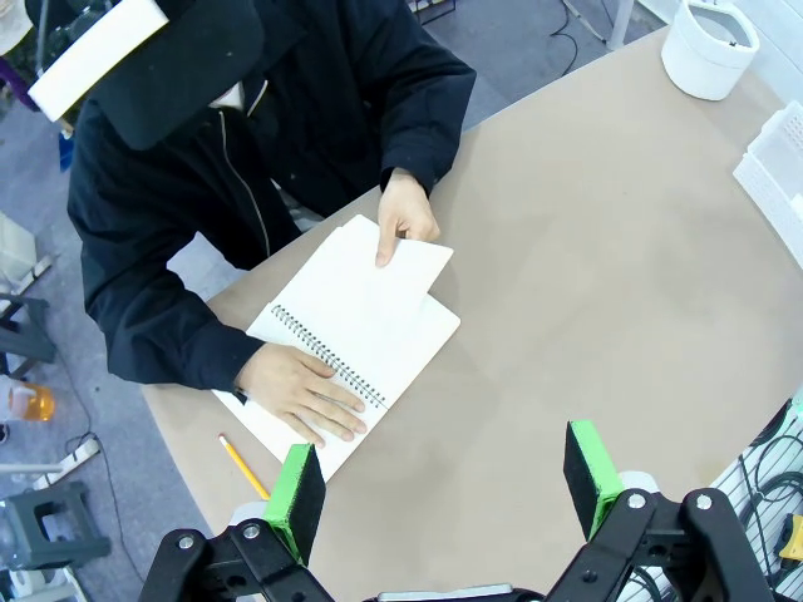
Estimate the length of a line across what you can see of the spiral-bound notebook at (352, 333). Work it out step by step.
Physical size ≈ 20.6 cm
Opposite edges: (292, 279), (409, 383)
Size in pixels = sqrt((409 - 292)^2 + (383 - 279)^2) = 157 px
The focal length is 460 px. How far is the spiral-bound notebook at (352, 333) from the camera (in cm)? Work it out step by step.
Depth = focal length * physical size / size in pixels = 460 * 20.6 / 157 = 60.4 cm
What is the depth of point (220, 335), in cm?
53.3
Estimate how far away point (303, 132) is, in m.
0.582
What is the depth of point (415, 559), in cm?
49.6
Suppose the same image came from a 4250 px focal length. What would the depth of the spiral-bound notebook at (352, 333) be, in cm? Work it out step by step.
Depth = focal length * physical size / size in pixels = 4250 * 20.6 / 157 = 557.6 cm
